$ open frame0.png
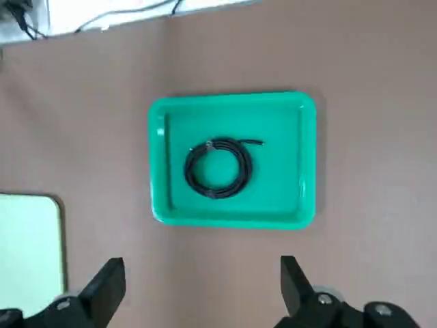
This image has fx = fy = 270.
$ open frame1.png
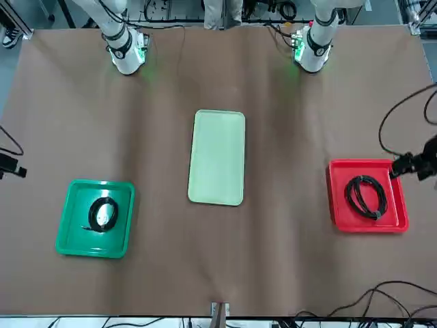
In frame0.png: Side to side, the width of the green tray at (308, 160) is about 34.0 centimeters.
